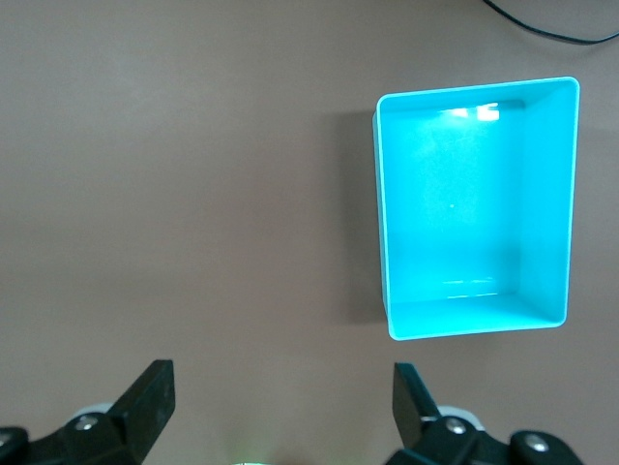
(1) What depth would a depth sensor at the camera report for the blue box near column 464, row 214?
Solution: Somewhere near 57.4 cm.
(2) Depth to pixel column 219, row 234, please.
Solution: Depth: 58.4 cm.
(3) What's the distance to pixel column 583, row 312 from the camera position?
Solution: Roughly 60.5 cm from the viewpoint.
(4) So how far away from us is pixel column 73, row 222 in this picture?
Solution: It's about 58.2 cm away.
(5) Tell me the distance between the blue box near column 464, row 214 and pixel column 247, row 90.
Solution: ~37.5 cm
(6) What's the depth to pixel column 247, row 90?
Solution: Estimated at 54.0 cm.
